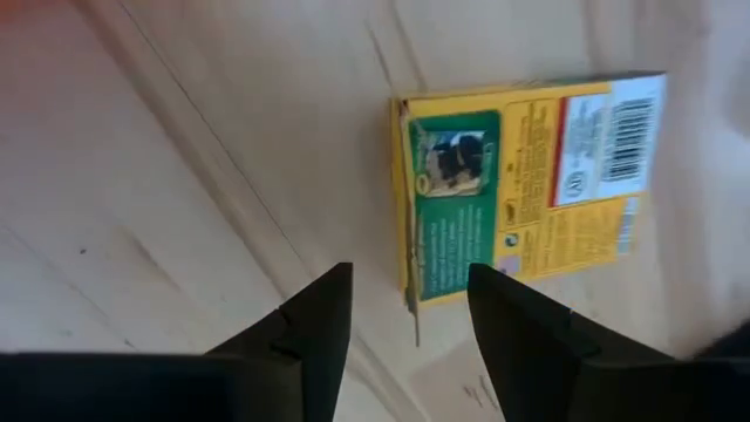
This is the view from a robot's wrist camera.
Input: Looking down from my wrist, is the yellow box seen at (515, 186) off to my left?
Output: no
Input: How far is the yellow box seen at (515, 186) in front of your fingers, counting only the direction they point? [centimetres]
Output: Roughly 3.0 cm ahead of the tips.
